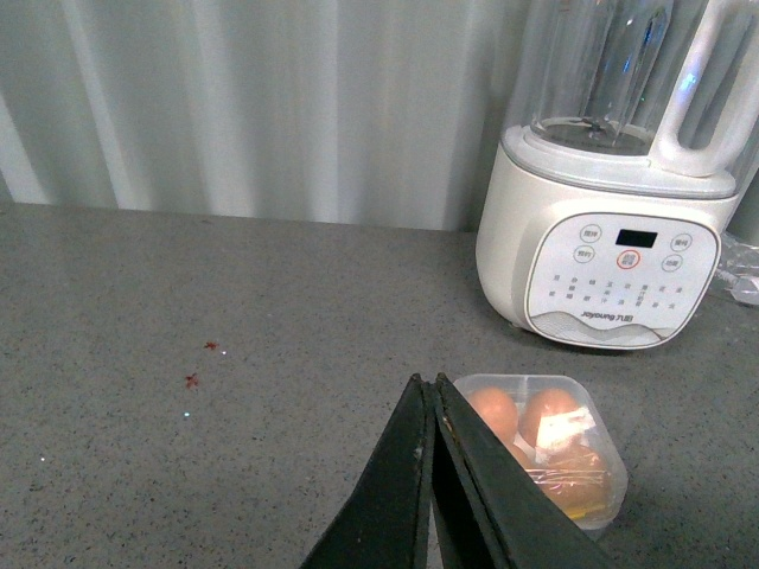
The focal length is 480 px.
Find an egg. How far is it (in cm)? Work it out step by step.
Location: (493, 403)
Endpoints: (480, 389), (515, 430)
Span in pixels = sqrt((515 - 480)^2 + (430 - 389)^2) = 54 px
Physical span: about 3.7 cm
Depth = focal length * physical span / span in pixels = 480 * 3.7 / 54 = 32.9 cm
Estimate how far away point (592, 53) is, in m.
0.45
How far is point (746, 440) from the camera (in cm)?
38.6
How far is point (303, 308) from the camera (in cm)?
50.3
